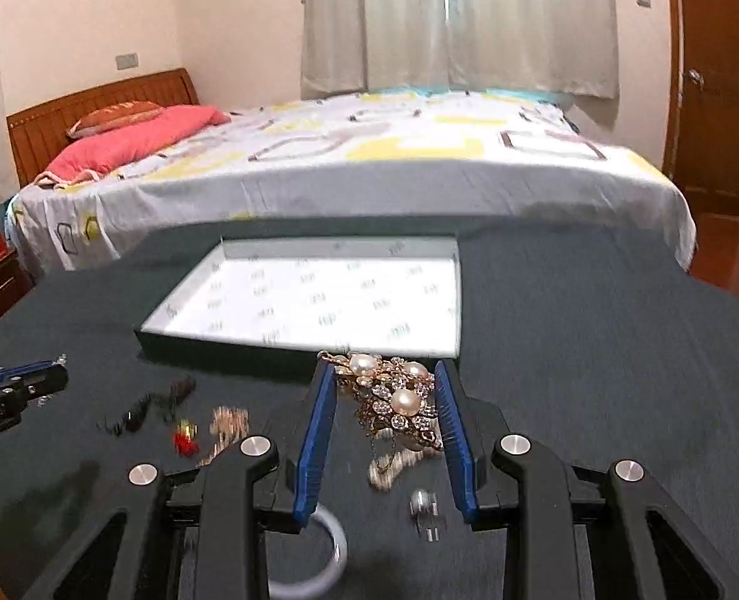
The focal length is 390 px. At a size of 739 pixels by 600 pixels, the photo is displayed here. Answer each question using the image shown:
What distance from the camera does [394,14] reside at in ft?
4.906

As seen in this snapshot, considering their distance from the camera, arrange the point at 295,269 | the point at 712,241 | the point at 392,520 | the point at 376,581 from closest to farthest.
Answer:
the point at 376,581 < the point at 392,520 < the point at 295,269 < the point at 712,241

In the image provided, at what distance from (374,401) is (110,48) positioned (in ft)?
7.586

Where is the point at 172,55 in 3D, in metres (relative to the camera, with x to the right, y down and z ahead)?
(-1.267, -1.510, 1.819)

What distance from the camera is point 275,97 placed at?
1.966m

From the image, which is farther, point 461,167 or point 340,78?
point 340,78

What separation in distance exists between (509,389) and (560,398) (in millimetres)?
43

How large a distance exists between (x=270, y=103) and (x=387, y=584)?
231.5cm

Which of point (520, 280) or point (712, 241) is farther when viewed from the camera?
point (712, 241)

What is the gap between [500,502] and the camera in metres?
0.062

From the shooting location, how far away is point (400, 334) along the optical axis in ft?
1.175

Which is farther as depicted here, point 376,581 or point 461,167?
point 461,167

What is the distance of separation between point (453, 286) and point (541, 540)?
376 millimetres

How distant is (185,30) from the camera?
177.1 centimetres

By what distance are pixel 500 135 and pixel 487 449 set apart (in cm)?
82.4

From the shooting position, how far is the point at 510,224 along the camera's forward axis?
55.4 cm

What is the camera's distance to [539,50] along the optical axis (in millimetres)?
1417

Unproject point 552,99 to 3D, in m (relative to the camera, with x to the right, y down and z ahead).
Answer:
(0.919, -1.005, 1.582)

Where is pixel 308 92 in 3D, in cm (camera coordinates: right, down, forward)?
(-34.7, -113.4, 187.3)

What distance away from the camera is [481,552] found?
18.5cm

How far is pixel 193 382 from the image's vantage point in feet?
1.060

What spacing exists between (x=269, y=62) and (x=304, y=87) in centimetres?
29.4

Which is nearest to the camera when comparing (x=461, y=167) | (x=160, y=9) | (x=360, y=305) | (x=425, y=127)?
(x=360, y=305)
